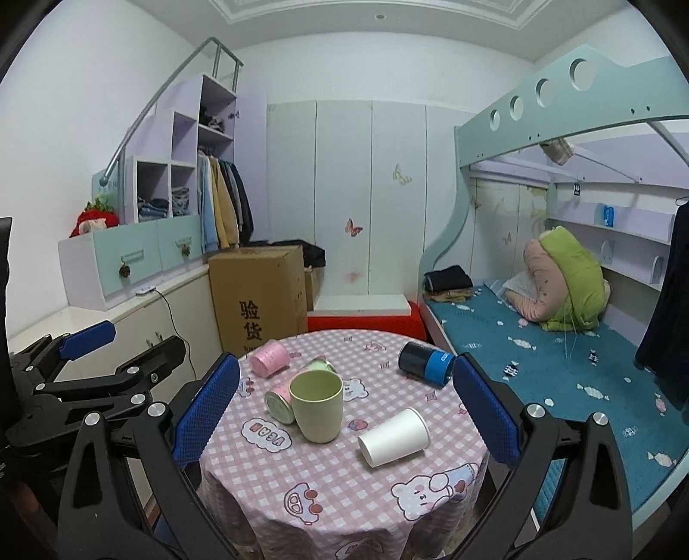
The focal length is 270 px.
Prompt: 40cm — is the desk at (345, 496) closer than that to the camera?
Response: yep

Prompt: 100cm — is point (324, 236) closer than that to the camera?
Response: nope

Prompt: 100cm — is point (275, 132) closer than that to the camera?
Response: nope

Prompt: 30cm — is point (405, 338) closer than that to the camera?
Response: nope

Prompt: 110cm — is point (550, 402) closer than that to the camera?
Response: yep

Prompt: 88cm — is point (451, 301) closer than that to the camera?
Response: nope

